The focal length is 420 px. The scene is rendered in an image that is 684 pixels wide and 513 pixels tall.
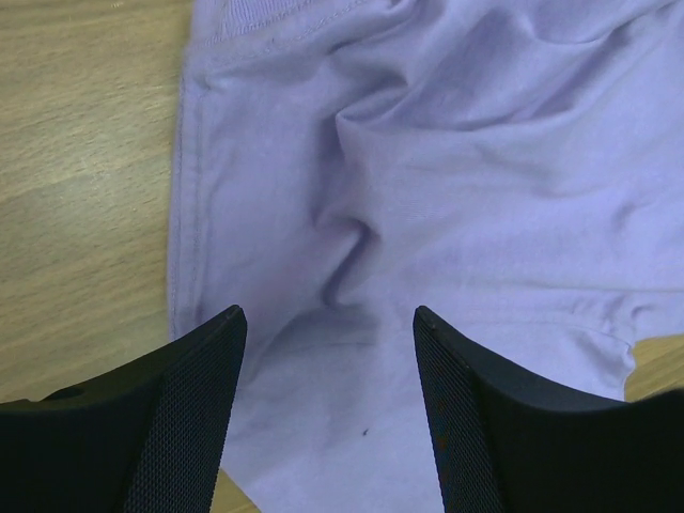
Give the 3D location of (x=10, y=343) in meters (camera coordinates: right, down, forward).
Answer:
(-0.127, 0.031, 0.157)

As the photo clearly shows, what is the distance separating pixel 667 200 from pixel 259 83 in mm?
209

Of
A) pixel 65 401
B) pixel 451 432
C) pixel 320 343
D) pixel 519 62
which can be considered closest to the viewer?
pixel 65 401

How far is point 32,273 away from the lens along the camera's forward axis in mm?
153

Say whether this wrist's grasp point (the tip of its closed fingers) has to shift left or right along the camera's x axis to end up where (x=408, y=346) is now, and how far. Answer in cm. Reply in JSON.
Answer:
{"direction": "right", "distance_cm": 3.7}

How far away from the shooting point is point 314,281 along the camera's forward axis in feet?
0.588

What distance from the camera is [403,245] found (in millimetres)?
178

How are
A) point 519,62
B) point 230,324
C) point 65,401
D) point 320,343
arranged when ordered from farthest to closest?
point 320,343 > point 519,62 > point 230,324 > point 65,401

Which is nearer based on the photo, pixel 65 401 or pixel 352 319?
pixel 65 401

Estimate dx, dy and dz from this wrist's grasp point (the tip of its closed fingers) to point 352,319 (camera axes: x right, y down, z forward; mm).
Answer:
(10, 7, 38)

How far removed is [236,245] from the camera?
168 mm

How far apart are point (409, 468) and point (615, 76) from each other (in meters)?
0.205

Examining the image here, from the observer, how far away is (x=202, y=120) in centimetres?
15.4

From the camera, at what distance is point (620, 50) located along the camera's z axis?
6.72 inches

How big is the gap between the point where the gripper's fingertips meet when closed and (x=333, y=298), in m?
0.034

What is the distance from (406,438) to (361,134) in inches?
5.87

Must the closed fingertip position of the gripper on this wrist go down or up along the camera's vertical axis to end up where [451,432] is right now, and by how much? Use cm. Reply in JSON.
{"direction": "down", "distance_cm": 2.1}

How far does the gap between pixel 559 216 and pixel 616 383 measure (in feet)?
0.364

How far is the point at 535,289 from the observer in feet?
0.674

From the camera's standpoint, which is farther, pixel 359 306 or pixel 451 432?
pixel 359 306

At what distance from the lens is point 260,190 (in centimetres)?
16.5

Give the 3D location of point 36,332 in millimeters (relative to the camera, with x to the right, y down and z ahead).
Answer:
(-118, 27, 158)

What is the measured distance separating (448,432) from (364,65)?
12.7 cm

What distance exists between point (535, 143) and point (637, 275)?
0.105m

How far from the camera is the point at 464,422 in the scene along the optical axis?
0.283 ft

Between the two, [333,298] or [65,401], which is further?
[333,298]

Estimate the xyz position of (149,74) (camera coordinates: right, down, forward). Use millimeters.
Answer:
(-69, -67, 147)
